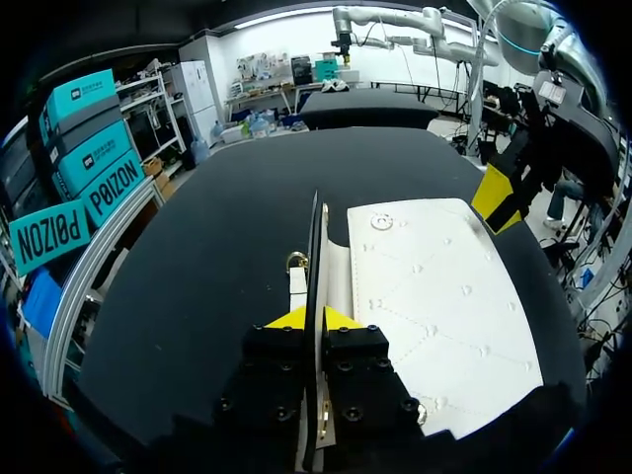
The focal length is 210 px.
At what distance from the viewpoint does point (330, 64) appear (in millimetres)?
3528

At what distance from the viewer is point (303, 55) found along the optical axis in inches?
138.71

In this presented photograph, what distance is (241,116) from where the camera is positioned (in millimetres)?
4131

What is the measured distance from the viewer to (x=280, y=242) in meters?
0.256

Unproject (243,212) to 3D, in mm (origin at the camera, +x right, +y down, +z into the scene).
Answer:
(-114, -36, 315)

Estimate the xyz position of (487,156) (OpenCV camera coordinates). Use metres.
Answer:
(1.453, -0.669, 1.226)

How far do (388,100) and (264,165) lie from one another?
3.382 ft

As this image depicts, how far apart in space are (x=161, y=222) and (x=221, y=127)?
4648mm

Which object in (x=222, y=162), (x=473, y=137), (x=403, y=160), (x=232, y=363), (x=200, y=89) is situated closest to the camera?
(x=232, y=363)

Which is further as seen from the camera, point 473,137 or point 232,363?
point 473,137

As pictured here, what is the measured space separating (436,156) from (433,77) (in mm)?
5165

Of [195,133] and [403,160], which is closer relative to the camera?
[403,160]

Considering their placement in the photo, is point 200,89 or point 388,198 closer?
point 388,198

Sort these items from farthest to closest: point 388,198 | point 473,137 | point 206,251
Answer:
1. point 473,137
2. point 388,198
3. point 206,251

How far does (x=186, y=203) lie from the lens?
37.8 centimetres

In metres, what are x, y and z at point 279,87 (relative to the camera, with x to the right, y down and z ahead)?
(-0.824, -3.435, 3.919)

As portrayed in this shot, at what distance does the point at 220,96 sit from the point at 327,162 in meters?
5.162

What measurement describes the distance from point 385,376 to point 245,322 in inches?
6.07

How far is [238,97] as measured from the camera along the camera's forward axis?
157.63 inches

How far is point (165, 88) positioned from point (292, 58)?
9.347 feet

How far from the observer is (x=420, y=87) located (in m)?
3.547

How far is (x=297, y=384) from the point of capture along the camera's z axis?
6.3 centimetres

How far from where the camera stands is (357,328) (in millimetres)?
90
